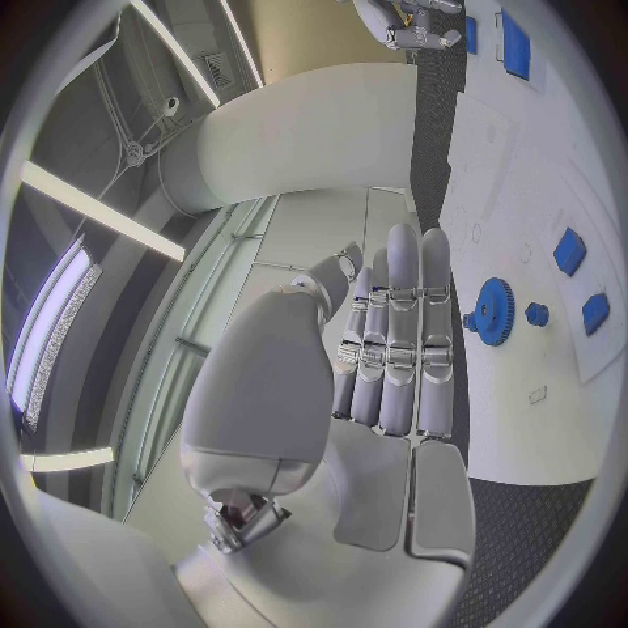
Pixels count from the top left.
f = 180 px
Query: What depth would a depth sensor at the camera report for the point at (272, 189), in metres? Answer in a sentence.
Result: It's about 1.32m away.
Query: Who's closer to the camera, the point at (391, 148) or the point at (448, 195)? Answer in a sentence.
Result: It's the point at (448, 195).
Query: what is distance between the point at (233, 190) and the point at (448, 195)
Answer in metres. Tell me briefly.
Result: Just about 1.66m.
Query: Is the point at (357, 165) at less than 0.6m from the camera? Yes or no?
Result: no
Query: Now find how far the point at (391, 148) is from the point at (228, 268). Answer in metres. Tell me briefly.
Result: About 1.72m.
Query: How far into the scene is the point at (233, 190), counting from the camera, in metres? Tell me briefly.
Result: Estimated at 1.36m.
